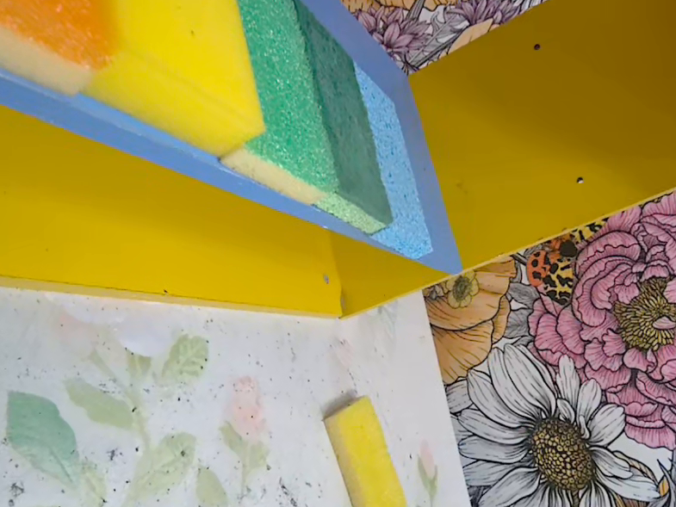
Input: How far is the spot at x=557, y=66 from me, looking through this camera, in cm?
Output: 53.9
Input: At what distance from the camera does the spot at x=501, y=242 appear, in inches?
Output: 21.4
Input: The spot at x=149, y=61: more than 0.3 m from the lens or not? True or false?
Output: false
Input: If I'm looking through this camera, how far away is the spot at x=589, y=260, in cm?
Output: 84.5
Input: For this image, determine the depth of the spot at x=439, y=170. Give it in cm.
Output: 58.4
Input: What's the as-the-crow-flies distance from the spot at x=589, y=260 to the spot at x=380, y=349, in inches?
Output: 14.9
